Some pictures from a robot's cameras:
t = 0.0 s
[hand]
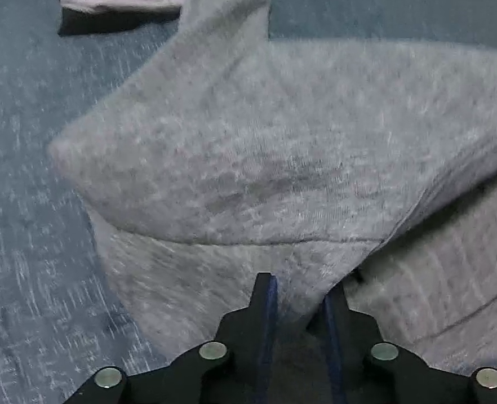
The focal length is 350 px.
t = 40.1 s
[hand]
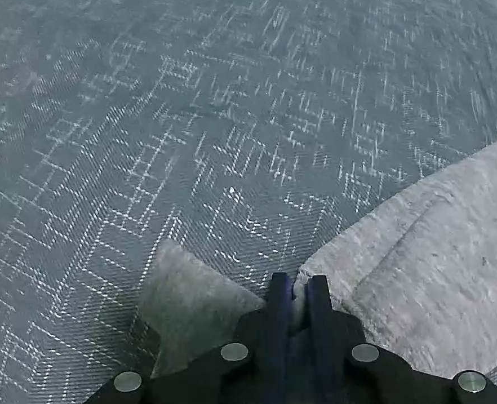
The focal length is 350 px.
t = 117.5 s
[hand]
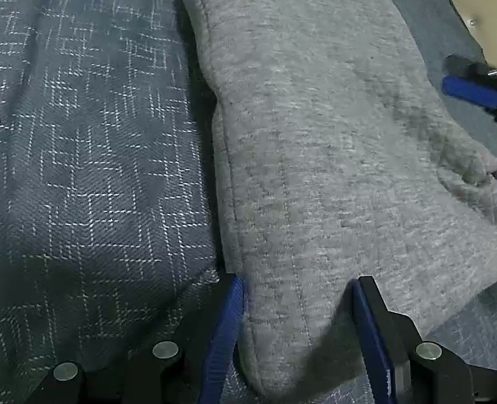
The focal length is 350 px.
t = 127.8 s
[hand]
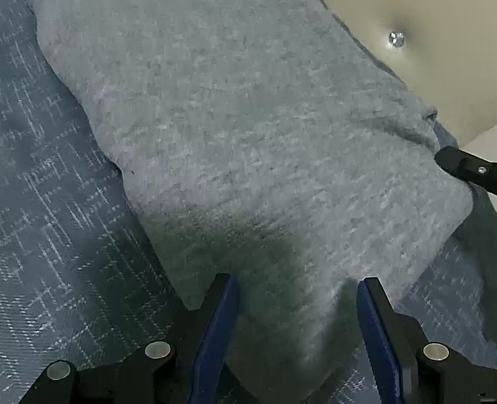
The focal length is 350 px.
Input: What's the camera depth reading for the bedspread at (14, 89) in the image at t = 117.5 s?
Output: Approximately 10.8 centimeters.
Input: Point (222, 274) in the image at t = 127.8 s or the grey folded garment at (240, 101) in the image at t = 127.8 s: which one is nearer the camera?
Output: Point (222, 274) in the image at t = 127.8 s.
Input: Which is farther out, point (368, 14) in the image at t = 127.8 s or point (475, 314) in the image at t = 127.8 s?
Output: Point (368, 14) in the image at t = 127.8 s.
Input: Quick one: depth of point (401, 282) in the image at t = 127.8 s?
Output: Approximately 13.9 centimeters.
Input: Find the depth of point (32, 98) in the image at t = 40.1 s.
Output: Approximately 15.9 centimeters.
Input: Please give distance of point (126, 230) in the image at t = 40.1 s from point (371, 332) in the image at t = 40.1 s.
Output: Approximately 9.9 centimeters.
